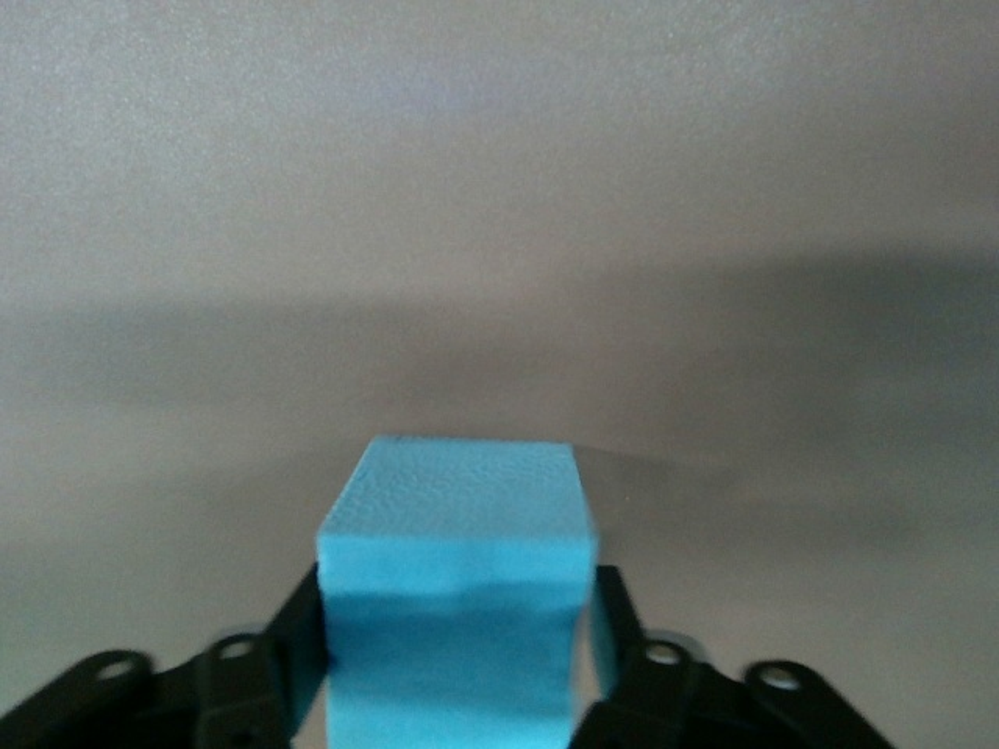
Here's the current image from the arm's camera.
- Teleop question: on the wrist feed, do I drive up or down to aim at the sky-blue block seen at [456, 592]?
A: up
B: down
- A
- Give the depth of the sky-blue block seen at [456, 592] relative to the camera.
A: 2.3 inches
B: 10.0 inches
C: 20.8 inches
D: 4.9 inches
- D
